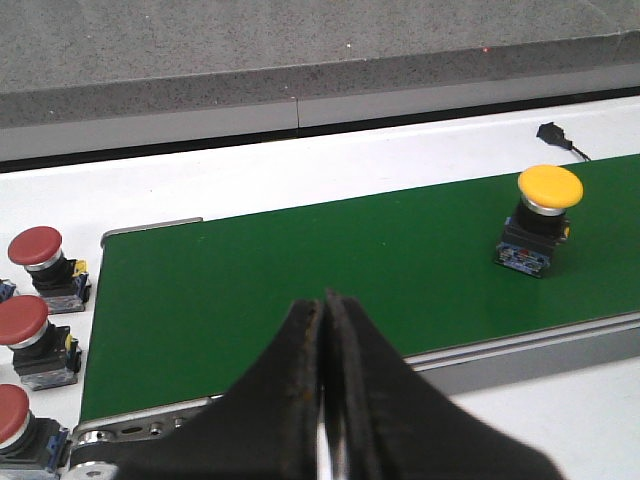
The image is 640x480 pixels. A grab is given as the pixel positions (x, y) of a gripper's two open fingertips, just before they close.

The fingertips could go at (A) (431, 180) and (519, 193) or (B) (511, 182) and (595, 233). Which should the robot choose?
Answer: B

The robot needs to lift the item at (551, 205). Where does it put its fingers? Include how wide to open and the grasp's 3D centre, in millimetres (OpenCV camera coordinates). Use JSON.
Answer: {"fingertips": [[492, 200], [585, 231]], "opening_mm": 61, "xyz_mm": [147, -1, 334]}

